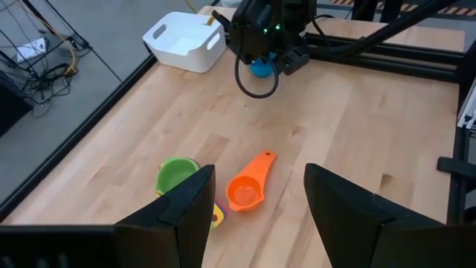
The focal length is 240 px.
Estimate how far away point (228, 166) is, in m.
0.464
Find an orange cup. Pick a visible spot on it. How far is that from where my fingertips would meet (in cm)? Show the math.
Where the fingertips would meet: pixel (262, 178), depth ≈ 11.0 cm
Orange cup: pixel (245, 189), depth ≈ 42.4 cm
Forward = object depth − fingertip depth = 42.4 − 11.0 = 31.4 cm
Right of the fingertips ≈ 0.0 cm
Down from the fingertips ≈ 7.5 cm
Straight-line distance = √(forward² + right² + down²) = √(31.4² + 0.0² + 7.5²) = 32.3 cm
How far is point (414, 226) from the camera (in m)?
0.056
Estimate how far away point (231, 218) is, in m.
0.405
